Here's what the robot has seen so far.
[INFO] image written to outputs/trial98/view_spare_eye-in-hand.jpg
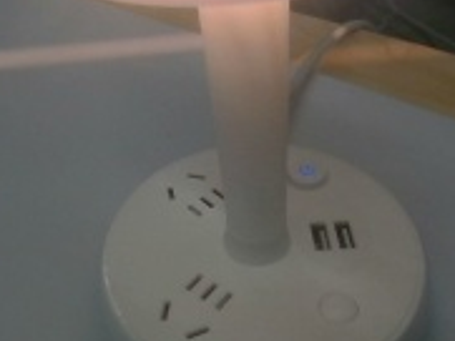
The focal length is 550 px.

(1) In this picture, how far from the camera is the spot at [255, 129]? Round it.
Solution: 16 cm
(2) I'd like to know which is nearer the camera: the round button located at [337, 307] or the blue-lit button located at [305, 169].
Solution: the round button
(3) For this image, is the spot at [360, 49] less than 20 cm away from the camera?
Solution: no
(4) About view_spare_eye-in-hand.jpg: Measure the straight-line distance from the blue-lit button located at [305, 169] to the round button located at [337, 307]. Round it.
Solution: 6 cm
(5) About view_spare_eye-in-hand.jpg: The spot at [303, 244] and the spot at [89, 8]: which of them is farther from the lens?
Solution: the spot at [89, 8]
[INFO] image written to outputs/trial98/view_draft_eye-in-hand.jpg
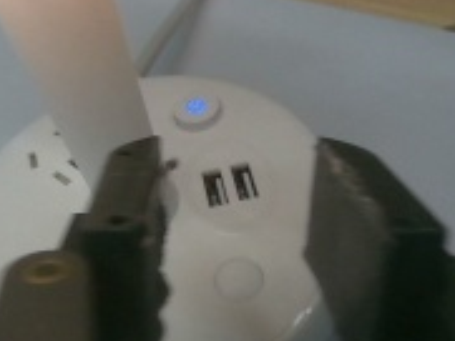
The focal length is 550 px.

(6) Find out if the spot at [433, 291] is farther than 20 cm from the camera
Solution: no
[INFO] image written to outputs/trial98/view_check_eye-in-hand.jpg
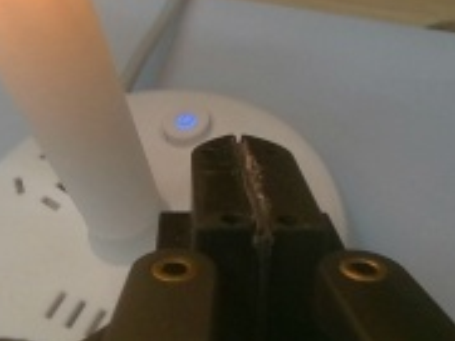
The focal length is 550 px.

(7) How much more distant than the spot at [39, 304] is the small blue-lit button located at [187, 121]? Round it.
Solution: 3 cm
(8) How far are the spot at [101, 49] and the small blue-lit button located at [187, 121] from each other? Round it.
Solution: 7 cm
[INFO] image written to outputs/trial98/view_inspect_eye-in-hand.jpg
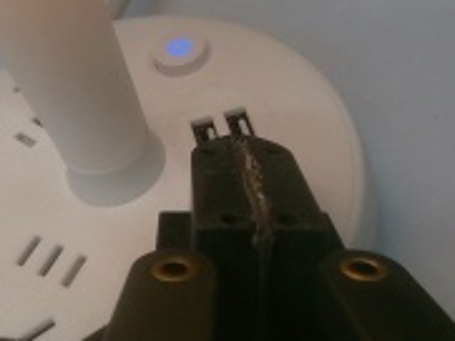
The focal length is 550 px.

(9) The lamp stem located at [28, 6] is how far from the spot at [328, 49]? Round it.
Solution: 13 cm
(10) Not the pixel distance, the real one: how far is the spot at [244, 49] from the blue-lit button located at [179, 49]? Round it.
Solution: 2 cm
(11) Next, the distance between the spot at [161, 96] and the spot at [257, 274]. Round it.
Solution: 8 cm
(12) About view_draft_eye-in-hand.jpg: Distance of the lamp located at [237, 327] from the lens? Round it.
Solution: 13 cm
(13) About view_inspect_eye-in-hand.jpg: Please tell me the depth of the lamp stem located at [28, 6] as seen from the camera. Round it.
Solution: 8 cm
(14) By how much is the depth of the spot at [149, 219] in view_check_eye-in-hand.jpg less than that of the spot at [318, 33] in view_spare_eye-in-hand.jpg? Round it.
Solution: 28 cm
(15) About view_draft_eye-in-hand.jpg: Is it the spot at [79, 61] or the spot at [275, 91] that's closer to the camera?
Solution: the spot at [79, 61]
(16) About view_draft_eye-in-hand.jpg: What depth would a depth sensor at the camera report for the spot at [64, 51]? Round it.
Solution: 10 cm
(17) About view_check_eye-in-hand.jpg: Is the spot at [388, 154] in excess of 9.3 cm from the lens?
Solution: yes
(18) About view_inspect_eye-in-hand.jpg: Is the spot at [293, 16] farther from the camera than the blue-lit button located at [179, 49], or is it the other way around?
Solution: the spot at [293, 16]
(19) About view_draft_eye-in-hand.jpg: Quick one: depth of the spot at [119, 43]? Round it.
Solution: 11 cm
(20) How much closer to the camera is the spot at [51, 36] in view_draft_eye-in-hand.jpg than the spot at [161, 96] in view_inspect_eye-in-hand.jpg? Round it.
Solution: 4 cm
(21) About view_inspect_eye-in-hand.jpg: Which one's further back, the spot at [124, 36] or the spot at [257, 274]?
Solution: the spot at [124, 36]
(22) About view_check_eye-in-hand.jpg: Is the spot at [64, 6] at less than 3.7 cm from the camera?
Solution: no
